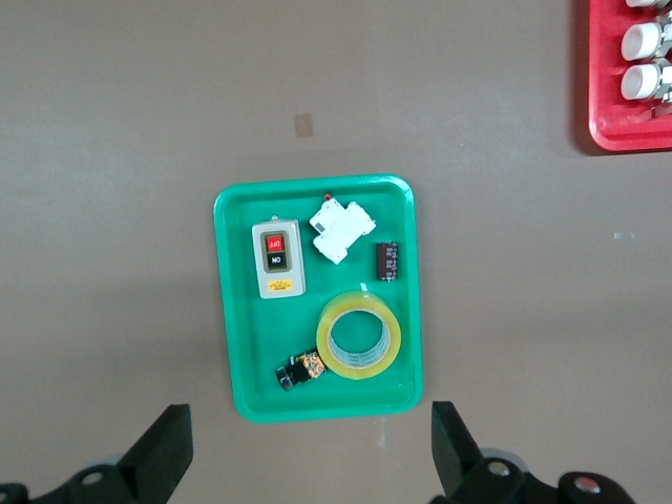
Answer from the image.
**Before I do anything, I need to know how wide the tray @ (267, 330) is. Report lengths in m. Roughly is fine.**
0.26 m

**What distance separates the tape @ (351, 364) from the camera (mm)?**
545 mm

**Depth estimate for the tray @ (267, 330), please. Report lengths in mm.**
580 mm

